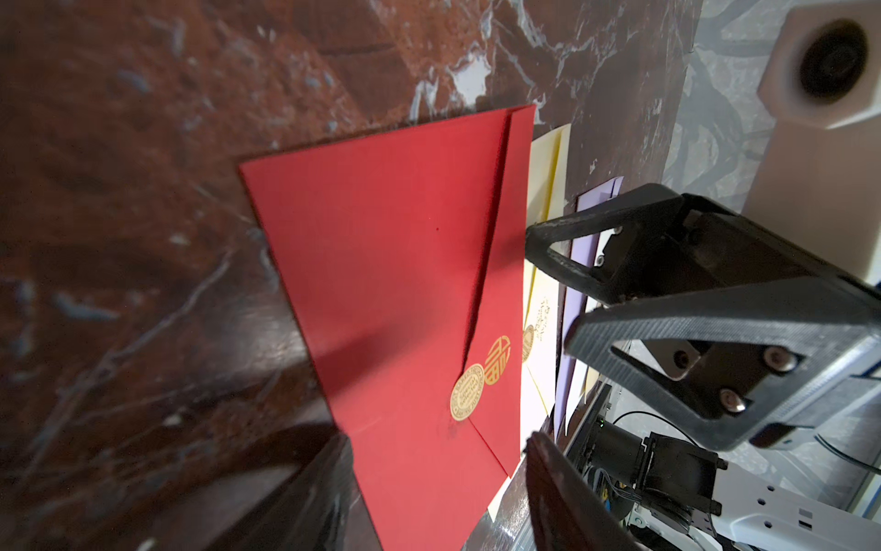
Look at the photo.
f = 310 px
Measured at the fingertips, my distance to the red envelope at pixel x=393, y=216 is 2.7 in.
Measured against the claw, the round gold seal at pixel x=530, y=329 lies right.
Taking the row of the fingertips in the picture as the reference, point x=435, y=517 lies below it.
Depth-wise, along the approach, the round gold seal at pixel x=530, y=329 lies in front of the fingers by 3.9 in.
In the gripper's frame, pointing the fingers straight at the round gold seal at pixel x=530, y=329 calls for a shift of 2.3 in right and 1.2 in down.
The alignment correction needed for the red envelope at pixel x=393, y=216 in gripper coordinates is 0.5 in left and 2.4 in up.
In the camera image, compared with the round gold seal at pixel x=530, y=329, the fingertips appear lower.
